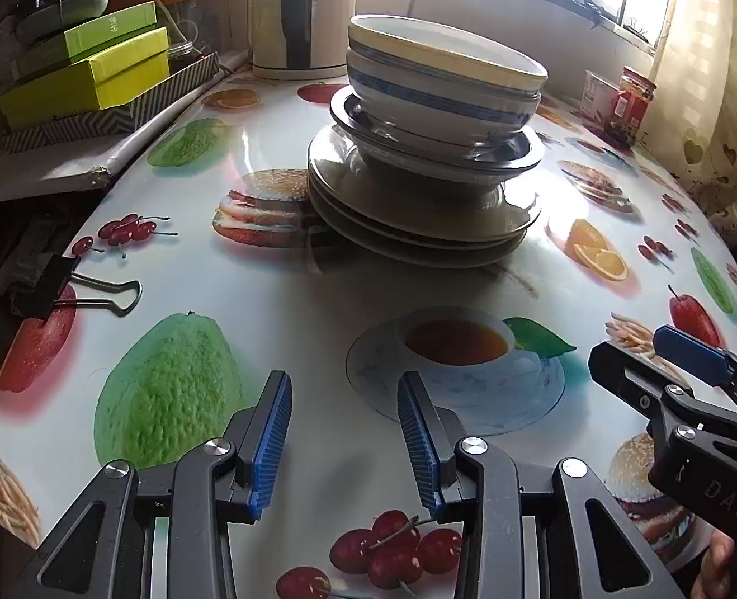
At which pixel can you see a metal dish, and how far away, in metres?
(416, 153), 0.145 metres

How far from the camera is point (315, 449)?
0.409 feet

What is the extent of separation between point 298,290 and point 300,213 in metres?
0.060

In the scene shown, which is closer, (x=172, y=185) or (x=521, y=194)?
(x=521, y=194)

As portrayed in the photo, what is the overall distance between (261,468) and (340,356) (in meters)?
0.080

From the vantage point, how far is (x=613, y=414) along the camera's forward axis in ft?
0.464

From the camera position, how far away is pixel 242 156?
24.4 centimetres

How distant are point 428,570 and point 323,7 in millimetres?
509

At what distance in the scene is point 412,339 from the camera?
16.0cm

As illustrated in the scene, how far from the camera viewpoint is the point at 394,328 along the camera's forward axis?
0.163m

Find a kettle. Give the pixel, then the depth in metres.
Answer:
(305, 3), 0.258 metres

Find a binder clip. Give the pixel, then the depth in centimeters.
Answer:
(65, 288), 15.3 centimeters

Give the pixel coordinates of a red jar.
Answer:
(629, 103)

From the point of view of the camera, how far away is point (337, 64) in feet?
1.247

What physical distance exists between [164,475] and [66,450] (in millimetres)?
97

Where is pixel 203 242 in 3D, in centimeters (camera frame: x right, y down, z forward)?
(-9.7, -3.4, 18.5)

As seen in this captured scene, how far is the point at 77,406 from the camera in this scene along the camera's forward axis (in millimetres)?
114

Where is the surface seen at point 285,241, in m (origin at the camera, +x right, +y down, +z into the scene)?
(-0.047, -0.033, 0.191)

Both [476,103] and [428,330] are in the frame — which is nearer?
[476,103]

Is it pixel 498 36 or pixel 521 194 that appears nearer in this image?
pixel 521 194

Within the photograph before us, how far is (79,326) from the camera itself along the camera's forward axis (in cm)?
14.0
